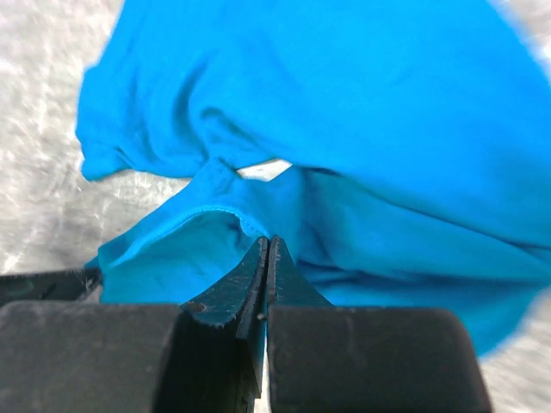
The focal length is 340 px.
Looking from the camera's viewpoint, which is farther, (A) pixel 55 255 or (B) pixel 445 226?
(A) pixel 55 255

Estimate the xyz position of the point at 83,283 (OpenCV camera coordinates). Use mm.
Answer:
(-158, 63, 266)

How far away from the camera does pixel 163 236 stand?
0.250 meters

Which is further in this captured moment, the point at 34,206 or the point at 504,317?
the point at 34,206

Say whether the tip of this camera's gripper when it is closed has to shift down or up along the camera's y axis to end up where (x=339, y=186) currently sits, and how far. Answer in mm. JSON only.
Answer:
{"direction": "up", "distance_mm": 32}

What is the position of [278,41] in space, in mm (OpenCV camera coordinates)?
(-3, -121, 251)

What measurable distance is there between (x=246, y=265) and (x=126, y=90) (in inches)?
9.42

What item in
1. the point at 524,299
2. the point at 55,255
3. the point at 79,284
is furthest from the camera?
the point at 55,255

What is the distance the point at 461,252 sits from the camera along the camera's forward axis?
215 millimetres

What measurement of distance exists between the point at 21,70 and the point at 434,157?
0.370 m

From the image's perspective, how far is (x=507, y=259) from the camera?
0.209 metres

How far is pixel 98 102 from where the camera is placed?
0.276 meters

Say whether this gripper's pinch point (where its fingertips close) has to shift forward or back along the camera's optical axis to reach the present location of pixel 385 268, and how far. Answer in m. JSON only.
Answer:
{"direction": "forward", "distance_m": 0.077}

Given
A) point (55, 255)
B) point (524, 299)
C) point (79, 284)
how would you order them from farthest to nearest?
point (55, 255)
point (79, 284)
point (524, 299)

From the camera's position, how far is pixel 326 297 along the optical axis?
0.767 ft

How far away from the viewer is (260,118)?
0.752 feet

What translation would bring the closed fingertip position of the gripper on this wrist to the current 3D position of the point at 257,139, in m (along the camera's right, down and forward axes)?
(-0.012, -0.064, 0.088)

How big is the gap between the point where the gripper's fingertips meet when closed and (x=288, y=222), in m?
0.081

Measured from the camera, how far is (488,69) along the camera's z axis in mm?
218

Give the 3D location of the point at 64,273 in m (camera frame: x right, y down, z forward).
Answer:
(-0.169, 0.053, 0.260)

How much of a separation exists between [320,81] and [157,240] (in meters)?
0.169

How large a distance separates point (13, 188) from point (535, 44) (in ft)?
1.461

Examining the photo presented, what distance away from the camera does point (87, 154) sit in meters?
0.290

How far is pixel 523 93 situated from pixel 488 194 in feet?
0.228

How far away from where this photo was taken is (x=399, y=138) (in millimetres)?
228

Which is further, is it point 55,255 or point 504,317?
point 55,255

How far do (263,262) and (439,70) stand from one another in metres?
0.193
